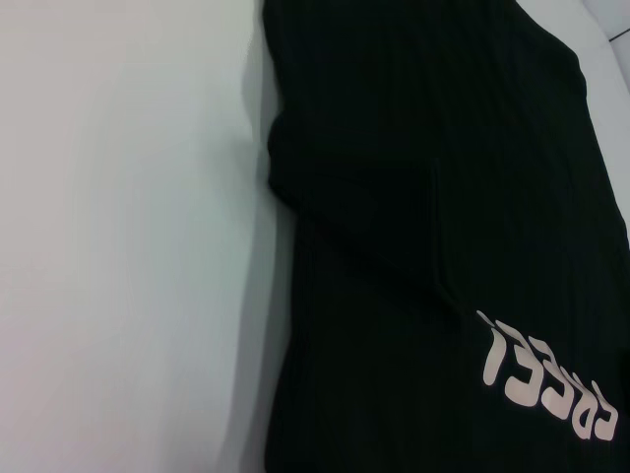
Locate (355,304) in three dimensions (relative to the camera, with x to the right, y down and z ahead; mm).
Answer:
(21, 28, 257)

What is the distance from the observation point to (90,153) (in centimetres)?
20.3

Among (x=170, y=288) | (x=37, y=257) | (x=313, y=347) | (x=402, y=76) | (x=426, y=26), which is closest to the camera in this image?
(x=37, y=257)

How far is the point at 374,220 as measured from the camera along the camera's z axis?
25.0 centimetres

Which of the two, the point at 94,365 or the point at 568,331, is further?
the point at 568,331

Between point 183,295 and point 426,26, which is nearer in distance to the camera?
point 183,295

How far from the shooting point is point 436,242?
24.5 centimetres

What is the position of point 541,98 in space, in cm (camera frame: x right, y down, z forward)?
(23.2, -14.1, 60.0)

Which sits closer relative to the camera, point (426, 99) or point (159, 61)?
point (159, 61)

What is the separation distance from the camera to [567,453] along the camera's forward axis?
36.7cm

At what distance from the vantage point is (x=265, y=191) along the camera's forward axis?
260 millimetres

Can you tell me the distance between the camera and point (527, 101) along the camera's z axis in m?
0.563

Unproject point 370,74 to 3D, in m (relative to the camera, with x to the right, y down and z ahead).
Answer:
(0.038, -0.101, 0.365)

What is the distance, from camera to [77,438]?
0.165 meters

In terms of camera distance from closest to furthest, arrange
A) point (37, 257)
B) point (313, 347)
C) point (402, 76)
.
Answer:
point (37, 257)
point (313, 347)
point (402, 76)

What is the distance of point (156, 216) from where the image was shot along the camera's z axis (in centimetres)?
21.3

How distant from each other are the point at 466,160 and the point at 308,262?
21.4 centimetres

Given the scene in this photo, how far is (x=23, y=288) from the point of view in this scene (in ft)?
0.556

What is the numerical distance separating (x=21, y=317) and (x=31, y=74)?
0.083 m

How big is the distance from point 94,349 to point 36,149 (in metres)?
0.065

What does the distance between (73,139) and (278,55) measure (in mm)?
132

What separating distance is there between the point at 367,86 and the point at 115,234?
20.7 cm

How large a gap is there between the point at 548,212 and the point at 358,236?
304 mm
